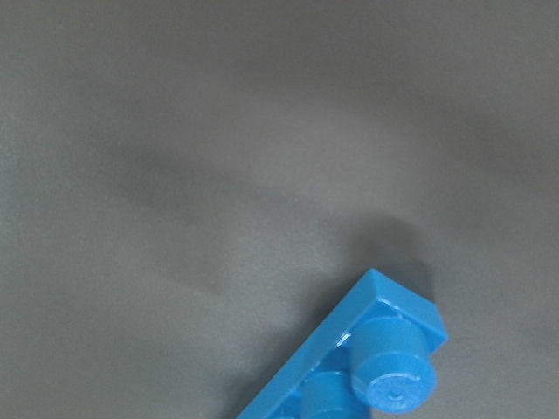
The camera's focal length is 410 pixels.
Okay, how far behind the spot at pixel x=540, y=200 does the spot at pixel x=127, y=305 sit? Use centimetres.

3.7 cm

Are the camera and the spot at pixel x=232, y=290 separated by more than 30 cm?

no

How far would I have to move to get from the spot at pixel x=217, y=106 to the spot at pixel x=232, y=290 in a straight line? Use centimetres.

7.6 cm

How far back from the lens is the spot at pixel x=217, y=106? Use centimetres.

13.7 cm

